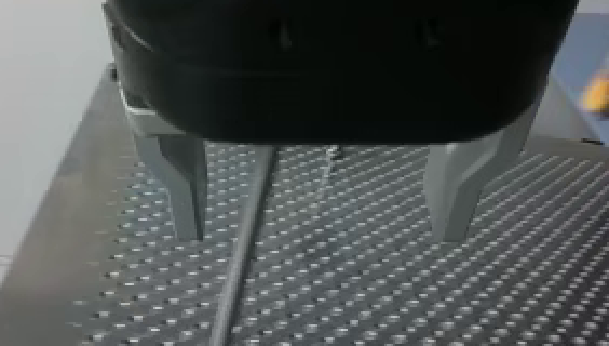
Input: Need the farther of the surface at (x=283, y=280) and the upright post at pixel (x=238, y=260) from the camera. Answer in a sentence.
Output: Of the surface at (x=283, y=280) and the upright post at pixel (x=238, y=260), the more distant from the viewpoint is the surface at (x=283, y=280).
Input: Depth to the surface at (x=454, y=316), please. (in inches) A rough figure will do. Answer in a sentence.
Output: From where the picture was taken, the surface at (x=454, y=316) is about 19 inches away.
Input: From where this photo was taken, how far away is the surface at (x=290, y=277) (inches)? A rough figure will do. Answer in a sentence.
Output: The camera's distance to the surface at (x=290, y=277) comes out to 18 inches.
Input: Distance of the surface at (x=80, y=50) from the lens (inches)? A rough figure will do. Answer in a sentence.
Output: The camera's distance to the surface at (x=80, y=50) comes out to 48 inches.
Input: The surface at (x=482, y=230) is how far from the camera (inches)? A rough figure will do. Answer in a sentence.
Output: From the lens, the surface at (x=482, y=230) is about 24 inches away.
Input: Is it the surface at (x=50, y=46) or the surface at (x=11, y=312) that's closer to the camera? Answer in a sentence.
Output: The surface at (x=50, y=46) and the surface at (x=11, y=312) differ in depth, and the closer of them is the surface at (x=11, y=312).
